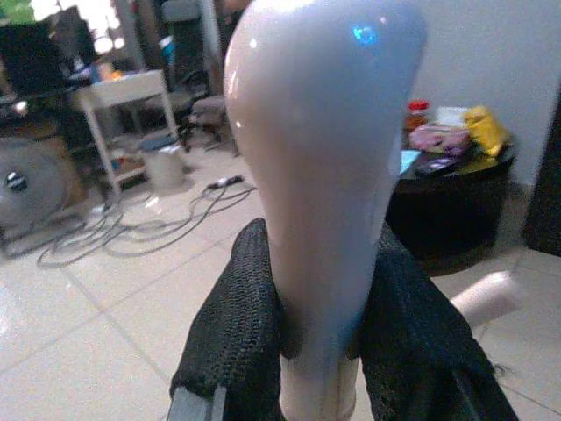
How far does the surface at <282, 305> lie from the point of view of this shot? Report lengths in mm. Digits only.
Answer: 68
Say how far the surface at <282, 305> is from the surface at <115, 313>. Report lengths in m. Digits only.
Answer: 1.344
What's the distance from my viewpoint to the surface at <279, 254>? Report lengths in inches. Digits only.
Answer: 2.5
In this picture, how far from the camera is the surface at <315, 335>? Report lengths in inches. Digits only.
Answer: 2.8
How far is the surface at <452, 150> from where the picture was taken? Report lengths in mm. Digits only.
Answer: 1166
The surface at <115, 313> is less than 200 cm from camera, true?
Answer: Yes.
